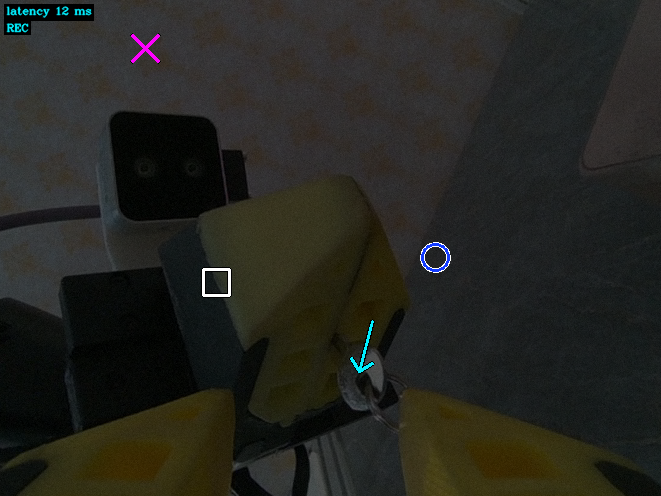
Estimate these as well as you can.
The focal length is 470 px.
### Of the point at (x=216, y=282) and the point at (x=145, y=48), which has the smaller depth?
That would be the point at (x=216, y=282).

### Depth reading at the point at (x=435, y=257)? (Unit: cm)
60.0 centimetres, roughly.

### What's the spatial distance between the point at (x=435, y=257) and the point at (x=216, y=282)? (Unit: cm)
It's about 52.0 centimetres.

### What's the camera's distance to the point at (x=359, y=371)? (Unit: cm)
12.4 centimetres or so.

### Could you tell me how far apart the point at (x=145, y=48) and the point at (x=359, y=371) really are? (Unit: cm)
The distance is about 69.2 centimetres.

